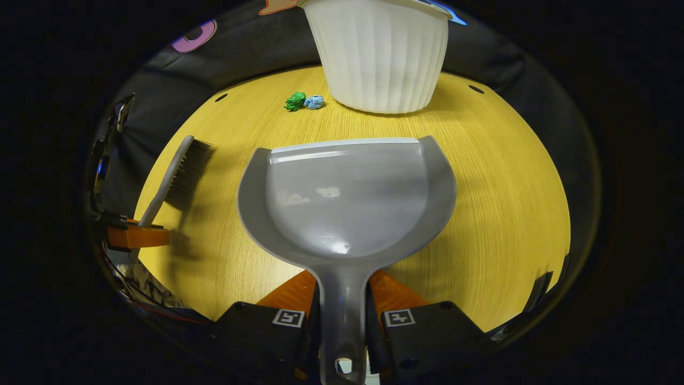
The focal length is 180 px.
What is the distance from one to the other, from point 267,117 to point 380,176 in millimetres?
226

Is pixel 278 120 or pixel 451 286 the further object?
pixel 278 120

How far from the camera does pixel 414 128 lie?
0.647ft

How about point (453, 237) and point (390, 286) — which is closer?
point (390, 286)

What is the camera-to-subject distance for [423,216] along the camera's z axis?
0.143 meters

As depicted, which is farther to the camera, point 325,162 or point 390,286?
point 325,162

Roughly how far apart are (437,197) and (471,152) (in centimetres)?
11.0

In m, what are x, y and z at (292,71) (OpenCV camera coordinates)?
(-0.153, -0.431, 0.368)

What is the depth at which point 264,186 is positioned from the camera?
0.171m

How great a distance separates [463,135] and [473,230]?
0.155 metres

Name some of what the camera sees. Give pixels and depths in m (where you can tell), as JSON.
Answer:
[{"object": "dustpan", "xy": [347, 202], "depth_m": 0.158}, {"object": "white garbage bin", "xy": [379, 58]}]

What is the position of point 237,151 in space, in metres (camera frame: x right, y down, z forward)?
(-0.159, -0.078, 0.214)

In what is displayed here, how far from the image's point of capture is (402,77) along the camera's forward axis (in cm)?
14.5

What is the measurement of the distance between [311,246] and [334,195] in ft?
0.187

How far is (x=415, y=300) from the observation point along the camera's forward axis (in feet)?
0.264

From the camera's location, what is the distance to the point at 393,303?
0.266ft

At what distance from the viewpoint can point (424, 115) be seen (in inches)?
8.21

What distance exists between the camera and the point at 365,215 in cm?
15.2
